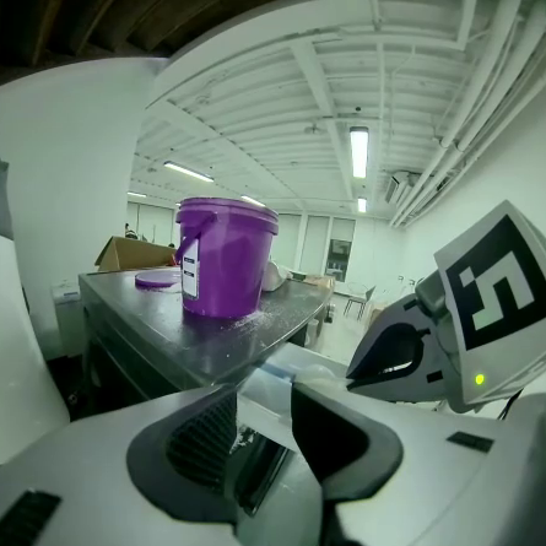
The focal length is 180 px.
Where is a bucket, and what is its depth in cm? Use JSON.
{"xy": [222, 253], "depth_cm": 24.1}
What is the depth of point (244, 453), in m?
0.22
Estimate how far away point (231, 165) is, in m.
3.37
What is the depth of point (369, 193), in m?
3.33
